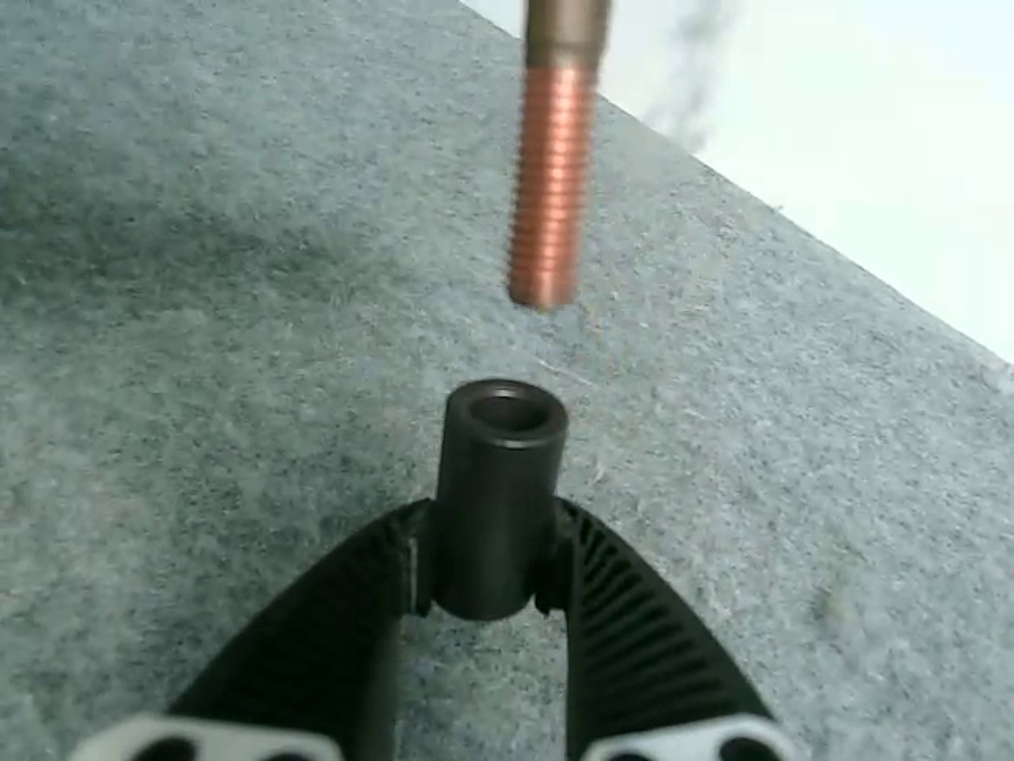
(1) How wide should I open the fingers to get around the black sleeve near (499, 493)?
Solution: 2.0 cm
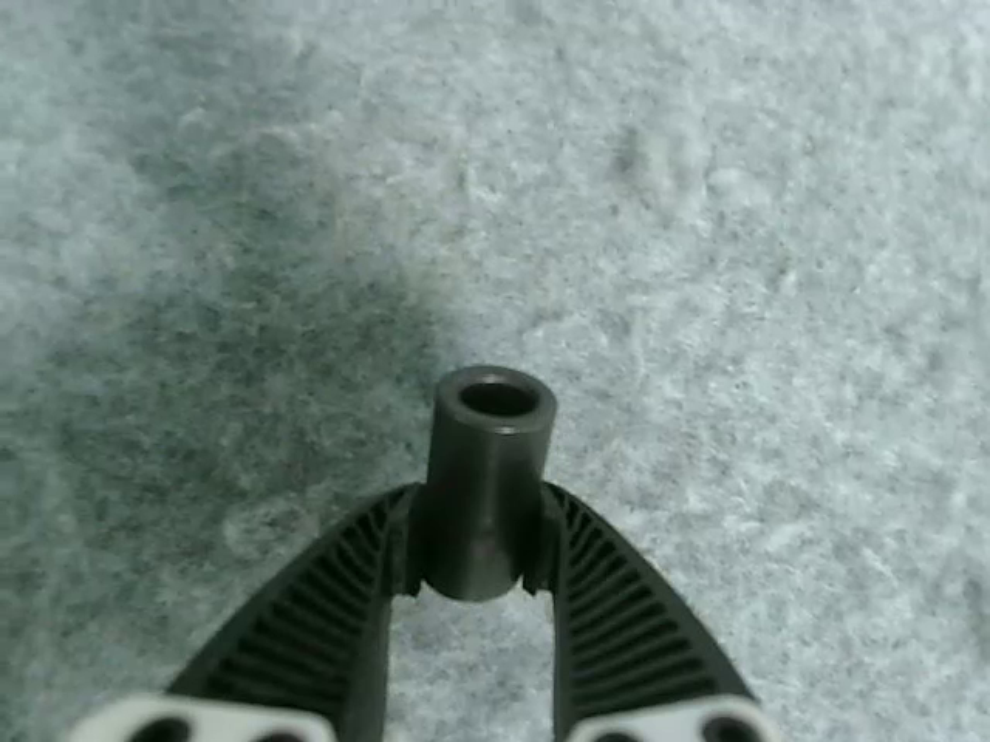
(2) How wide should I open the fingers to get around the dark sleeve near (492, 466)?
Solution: 1.9 cm
